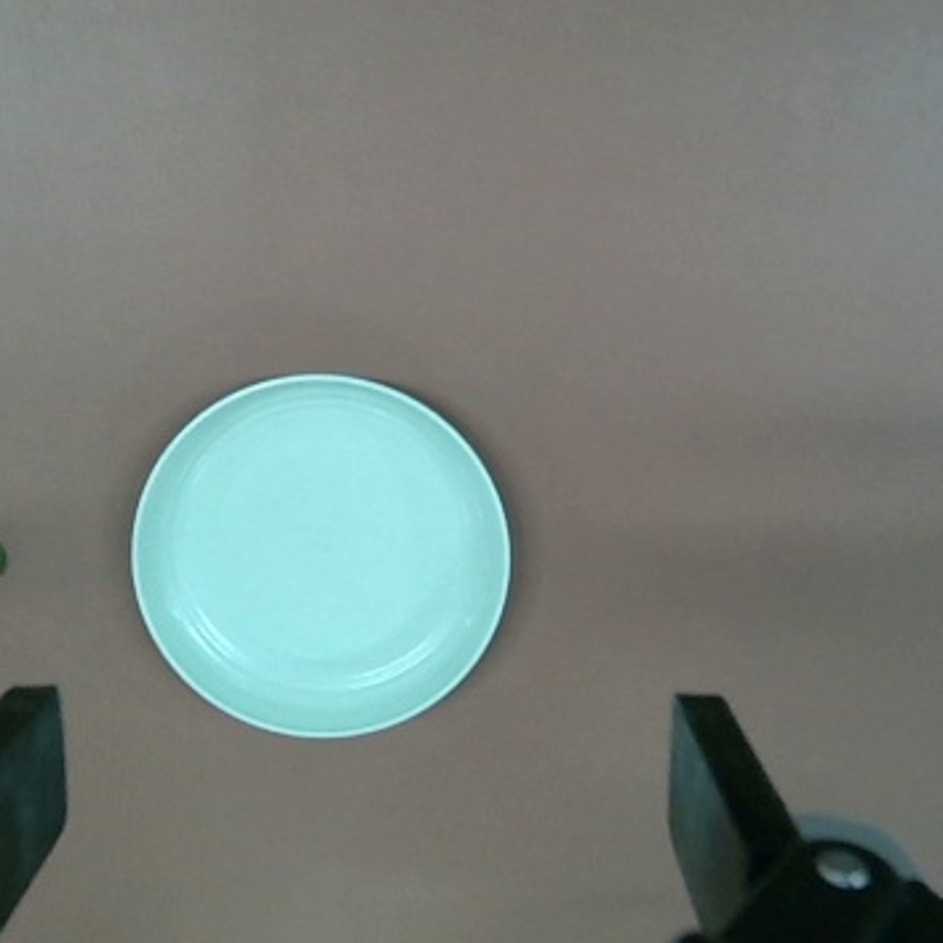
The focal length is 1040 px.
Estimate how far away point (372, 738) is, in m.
0.58
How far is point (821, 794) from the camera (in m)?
0.58
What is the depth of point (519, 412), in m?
0.56
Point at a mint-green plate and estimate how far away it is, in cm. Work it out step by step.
Location: (321, 530)
Opposite edges: (132, 555), (508, 555)
Apparent span = 508 − 132 = 376 px
Physical span ≈ 19.8 cm
Depth = focal length × physical span ÷ apparent span = 1040 × 19.8 ÷ 376 = 54.8 cm
